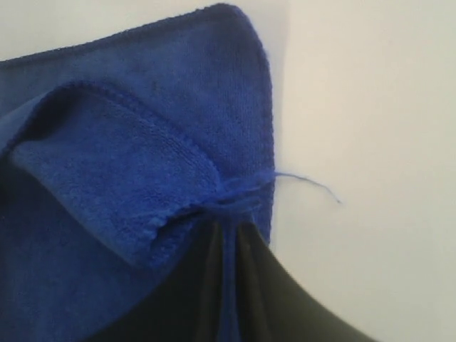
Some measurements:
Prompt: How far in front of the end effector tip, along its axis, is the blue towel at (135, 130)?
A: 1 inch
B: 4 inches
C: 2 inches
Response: C

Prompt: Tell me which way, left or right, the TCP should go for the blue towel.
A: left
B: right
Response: A

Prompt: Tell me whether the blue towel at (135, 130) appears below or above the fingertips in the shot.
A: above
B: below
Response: A

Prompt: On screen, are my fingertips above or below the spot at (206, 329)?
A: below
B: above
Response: B

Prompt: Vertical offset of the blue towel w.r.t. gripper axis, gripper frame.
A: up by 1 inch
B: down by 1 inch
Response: A

